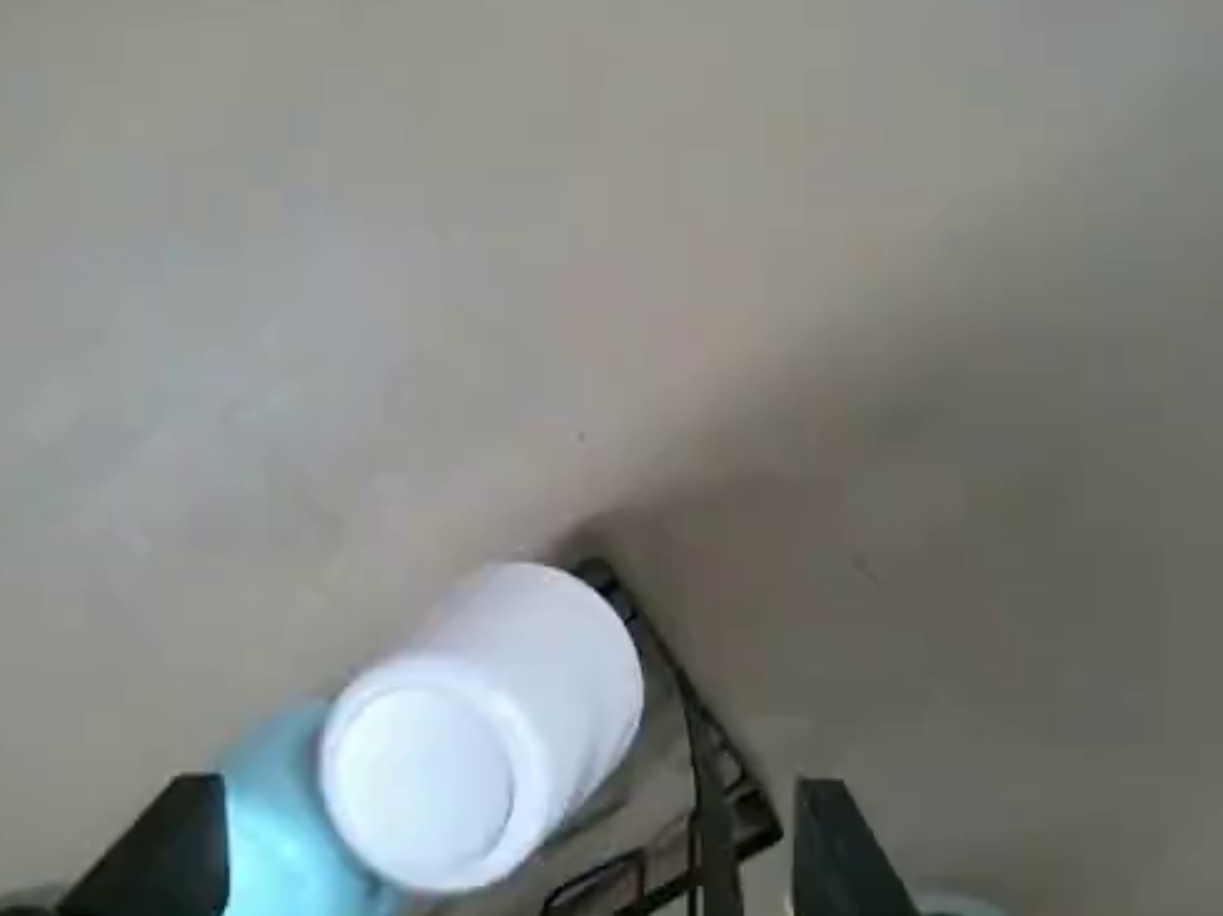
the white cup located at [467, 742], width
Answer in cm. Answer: 5.6 cm
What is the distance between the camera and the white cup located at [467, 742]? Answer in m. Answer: 0.219 m
